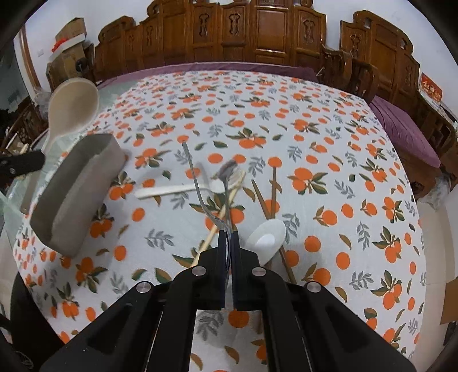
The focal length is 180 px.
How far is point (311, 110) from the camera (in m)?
0.334
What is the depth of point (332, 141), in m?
0.273
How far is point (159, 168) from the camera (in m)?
0.254
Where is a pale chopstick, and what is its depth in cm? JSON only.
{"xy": [207, 242], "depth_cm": 18.8}
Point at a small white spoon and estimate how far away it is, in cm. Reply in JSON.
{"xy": [266, 239], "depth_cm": 17.4}
